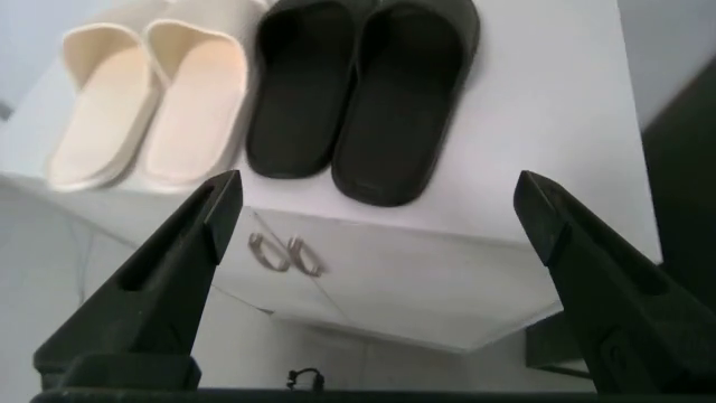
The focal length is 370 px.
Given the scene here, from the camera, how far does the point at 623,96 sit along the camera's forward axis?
1.024ft

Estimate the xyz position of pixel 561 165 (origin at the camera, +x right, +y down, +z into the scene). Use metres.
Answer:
(0.169, -0.029, 0.299)

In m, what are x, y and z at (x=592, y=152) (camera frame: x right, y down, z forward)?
(0.195, -0.039, 0.300)

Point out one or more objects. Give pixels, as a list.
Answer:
- black slippers (363, 95)

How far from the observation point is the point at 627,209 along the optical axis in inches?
10.86

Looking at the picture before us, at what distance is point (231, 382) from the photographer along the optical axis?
0.907 meters

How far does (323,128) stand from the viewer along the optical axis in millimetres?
328

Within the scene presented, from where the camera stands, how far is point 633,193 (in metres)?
0.279

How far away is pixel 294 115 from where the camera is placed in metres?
0.337

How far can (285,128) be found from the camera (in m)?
0.336

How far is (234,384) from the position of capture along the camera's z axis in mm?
907
